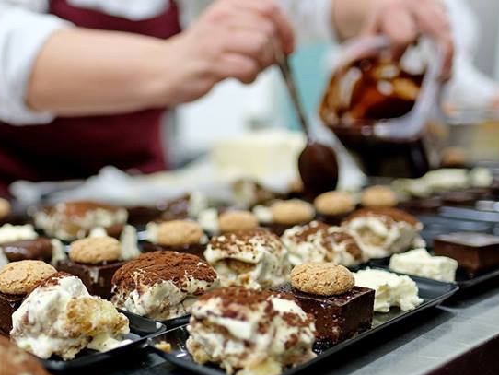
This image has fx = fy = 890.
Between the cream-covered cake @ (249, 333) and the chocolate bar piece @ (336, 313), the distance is 2.3 inches.
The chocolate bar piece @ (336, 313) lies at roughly 15.5 inches from the camera.
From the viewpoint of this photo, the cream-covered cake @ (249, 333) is 13.9 inches away.
